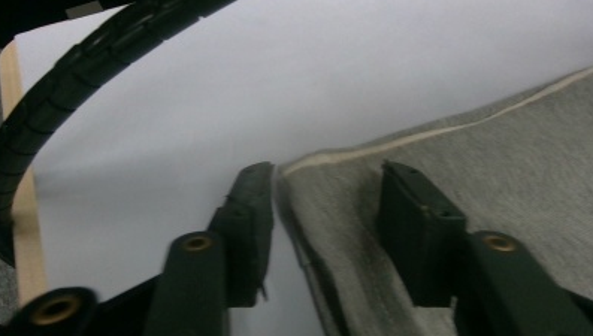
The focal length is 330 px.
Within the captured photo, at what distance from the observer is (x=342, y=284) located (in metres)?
0.09

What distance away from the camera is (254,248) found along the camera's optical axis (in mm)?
72

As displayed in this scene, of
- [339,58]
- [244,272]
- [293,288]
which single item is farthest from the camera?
[339,58]

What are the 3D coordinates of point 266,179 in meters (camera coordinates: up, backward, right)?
(-0.003, -0.093, -0.009)

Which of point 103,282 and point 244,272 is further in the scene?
point 103,282

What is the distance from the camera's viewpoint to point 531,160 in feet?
0.43

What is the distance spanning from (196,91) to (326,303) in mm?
114

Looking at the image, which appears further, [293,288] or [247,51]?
[247,51]

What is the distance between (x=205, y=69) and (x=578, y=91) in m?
0.18

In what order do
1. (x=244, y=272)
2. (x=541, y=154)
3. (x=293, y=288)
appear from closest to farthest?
(x=244, y=272)
(x=293, y=288)
(x=541, y=154)

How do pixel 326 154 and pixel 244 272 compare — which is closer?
pixel 244 272

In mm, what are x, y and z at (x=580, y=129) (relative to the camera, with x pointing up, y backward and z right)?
(17, -140, 124)

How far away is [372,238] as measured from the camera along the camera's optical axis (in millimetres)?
96

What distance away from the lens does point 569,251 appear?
11.0 cm

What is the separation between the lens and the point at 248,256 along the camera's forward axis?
0.07m

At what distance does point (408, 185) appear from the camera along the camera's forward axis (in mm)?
83

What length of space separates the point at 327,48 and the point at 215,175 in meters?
0.09

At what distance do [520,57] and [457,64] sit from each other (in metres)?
0.04

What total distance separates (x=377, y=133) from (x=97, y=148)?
12.2cm

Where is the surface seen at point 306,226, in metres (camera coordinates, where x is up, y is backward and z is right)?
(-0.017, -0.097, 0.003)

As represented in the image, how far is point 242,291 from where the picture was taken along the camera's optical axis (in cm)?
7.3

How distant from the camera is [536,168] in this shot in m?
0.13

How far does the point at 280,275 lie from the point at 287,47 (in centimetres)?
11.9
